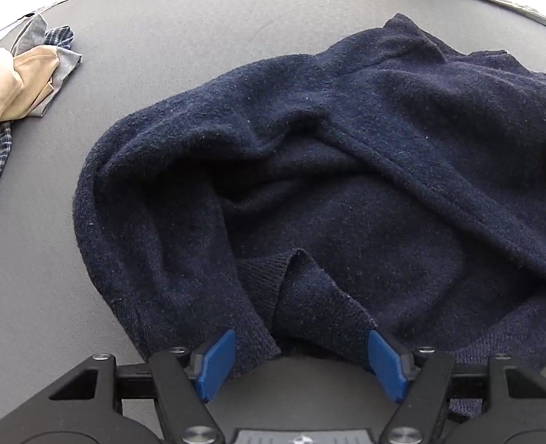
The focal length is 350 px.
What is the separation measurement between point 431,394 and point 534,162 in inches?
9.05

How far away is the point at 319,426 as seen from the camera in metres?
0.199

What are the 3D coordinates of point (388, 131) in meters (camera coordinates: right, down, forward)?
(0.079, -0.064, 0.228)

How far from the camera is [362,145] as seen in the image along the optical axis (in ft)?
0.723

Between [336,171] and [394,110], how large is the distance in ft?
0.226

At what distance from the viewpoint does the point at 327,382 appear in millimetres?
210

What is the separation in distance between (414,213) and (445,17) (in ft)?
1.041

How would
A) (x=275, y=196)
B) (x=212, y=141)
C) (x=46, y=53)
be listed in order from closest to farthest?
(x=212, y=141) < (x=275, y=196) < (x=46, y=53)

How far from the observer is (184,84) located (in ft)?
1.042

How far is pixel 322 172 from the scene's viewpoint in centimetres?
22.2

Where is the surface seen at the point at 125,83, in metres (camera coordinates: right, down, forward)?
(-0.159, -0.150, 0.329)

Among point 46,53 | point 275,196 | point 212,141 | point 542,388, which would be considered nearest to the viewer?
point 542,388

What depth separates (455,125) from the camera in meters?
0.226

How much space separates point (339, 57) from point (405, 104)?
0.069 metres

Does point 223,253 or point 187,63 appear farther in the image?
point 187,63

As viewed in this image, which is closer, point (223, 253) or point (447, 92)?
point (223, 253)

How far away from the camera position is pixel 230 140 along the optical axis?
18.4 centimetres

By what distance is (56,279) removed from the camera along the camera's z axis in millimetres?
251

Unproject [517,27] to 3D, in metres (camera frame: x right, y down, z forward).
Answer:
(0.339, -0.293, 0.351)

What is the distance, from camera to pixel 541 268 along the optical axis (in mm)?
181

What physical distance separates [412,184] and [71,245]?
10.62 inches

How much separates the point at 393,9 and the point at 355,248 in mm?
329

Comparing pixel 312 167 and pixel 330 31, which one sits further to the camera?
pixel 330 31
